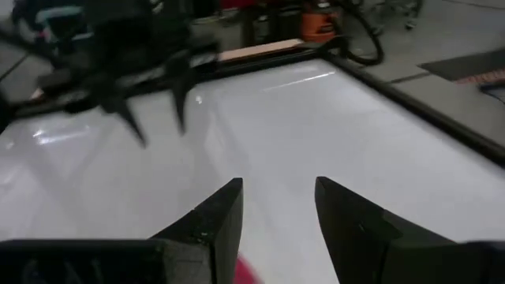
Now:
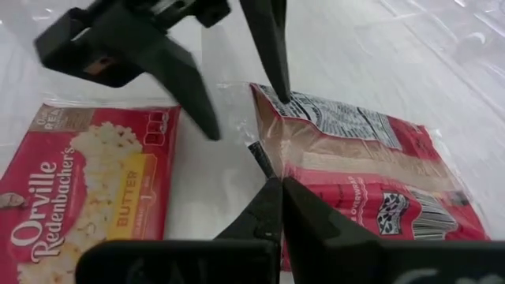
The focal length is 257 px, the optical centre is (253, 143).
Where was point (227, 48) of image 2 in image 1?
[174, 195]
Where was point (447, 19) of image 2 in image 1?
[355, 153]
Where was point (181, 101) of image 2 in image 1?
moved
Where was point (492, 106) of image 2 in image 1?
hidden
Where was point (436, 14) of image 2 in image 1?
[348, 149]
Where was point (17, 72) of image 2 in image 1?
[13, 226]
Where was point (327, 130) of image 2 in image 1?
out of view
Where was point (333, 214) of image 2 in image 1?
on the gripper
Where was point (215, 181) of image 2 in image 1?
out of view
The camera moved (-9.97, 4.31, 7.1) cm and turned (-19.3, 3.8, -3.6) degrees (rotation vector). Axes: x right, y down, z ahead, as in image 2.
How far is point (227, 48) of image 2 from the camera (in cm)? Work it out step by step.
In image 1: (174, 195)
Lens distortion: small
Corrected for the turn = (174, 195) rotated by (19.3, -3.8, 3.6) degrees = (155, 102)
Parallax in x = 155 − 227 = -72 px
Pixels from centre = 155 − 253 = -98 px
Depth = (focal length × move right − pixels from centre × move ahead) / parallax = (257 × (-9.97) − (-98) × 7.1) / (-72) = (-2562.29 − (-695.8)) / (-72) = -1866.49 / (-72) = 25.9 cm
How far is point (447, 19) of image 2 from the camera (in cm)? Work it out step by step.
In image 1: (355, 153)
Lens distortion: small
Corrected for the turn = (355, 153) rotated by (19.3, -3.8, 3.6) degrees = (341, 71)
Parallax in x = 341 − 447 = -106 px
Pixels from centre = 341 − 253 = 88 px
Depth = (focal length × move right − pixels from centre × move ahead) / parallax = (257 × (-9.97) − 88 × 7.1) / (-106) = (-2562.29 − 624.8) / (-106) = -3187.09 / (-106) = 30.1 cm
